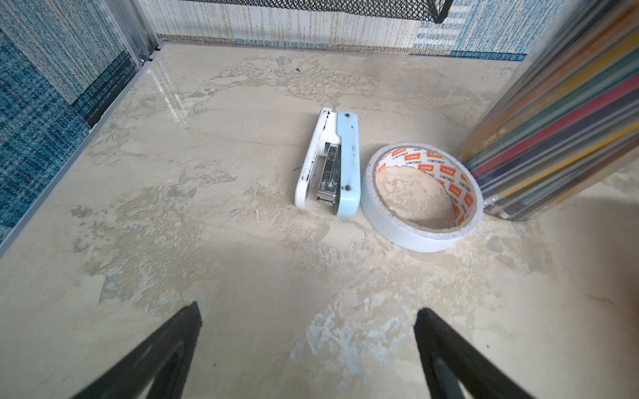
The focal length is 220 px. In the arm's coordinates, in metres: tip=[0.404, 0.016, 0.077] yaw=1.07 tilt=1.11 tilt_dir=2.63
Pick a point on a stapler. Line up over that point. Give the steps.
Stapler: pixel (328, 162)
Spot straight below the gripper: (308, 336)
Gap right in the picture ≈ 0.016 m
Gap up in the picture ≈ 0.115 m
Picture right, in the arm's axes = (cos(yaw), sin(yaw)) = (cos(1.07), sin(1.07)) = (0.480, 0.877)
Picture up, in the arm's axes = (-sin(yaw), cos(yaw)) = (-0.877, 0.480)
Move = gap right × picture right + gap up × picture up = 0.016 × (0.480, 0.877) + 0.115 × (-0.877, 0.480) = (-0.093, 0.069) m
Goal = tip + move = (0.404, 0.016) + (-0.093, 0.069) = (0.311, 0.085) m
Length of the move = √((-0.093)² + 0.069²) = 0.116 m
Already lined up (within 0.02 m)? 0.116 ≥ 0.02, so no
